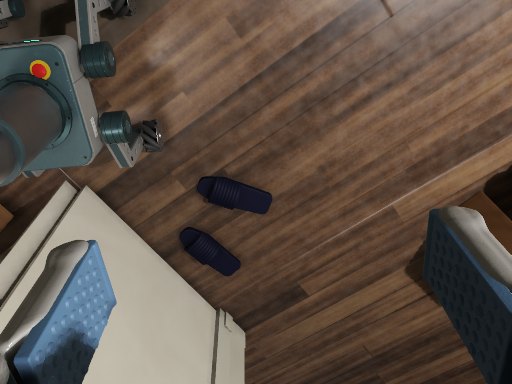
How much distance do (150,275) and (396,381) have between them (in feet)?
4.524

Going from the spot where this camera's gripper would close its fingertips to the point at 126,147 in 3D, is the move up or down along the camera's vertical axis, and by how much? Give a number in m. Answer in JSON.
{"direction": "up", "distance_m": 0.151}

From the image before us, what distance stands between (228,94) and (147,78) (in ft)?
0.894

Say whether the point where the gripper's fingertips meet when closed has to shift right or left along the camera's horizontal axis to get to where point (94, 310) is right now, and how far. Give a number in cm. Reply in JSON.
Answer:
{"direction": "left", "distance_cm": 4.8}

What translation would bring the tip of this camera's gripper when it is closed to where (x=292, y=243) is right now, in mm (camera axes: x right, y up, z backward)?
(146, -190, -1663)

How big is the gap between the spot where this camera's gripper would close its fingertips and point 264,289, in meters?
1.819

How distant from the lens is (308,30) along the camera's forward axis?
1.409 m

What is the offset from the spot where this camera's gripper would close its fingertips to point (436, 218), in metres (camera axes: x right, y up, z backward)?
(0.048, 0.012, 0.012)

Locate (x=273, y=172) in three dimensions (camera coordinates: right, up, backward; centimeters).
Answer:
(6.5, 7.2, -164.4)

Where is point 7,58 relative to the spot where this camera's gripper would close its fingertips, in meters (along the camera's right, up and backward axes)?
(-0.586, 0.333, -0.905)

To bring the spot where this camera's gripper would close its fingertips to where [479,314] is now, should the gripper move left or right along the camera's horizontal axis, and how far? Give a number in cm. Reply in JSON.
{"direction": "right", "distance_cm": 4.9}

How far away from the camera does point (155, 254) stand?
177.9 cm

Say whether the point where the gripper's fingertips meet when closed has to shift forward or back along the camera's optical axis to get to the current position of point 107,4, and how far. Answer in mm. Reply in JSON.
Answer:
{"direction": "forward", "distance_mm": 1120}

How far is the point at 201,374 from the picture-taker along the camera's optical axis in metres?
1.601

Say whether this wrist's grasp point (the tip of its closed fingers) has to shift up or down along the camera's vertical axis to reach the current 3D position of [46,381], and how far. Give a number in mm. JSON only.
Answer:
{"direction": "down", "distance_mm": 22}

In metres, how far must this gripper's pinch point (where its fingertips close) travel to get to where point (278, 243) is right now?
1.675

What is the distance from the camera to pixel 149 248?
176.6 cm

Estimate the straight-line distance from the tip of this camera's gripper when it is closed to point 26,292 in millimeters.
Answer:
1205

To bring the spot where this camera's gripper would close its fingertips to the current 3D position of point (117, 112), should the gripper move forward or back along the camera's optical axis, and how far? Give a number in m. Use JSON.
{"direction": "forward", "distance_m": 1.070}

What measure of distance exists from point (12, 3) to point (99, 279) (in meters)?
1.435
